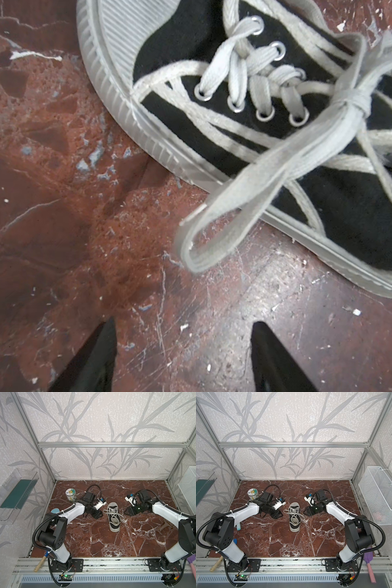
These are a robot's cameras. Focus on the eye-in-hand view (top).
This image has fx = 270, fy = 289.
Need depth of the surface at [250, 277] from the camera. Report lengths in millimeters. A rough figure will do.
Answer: 165 millimetres
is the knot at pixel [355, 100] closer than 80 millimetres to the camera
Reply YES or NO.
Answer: NO
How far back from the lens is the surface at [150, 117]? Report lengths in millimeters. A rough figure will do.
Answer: 122 millimetres
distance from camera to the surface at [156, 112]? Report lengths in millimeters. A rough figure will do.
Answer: 121 millimetres
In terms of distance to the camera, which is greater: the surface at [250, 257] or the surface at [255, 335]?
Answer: the surface at [250, 257]
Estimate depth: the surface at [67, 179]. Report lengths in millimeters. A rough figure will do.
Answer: 146 millimetres
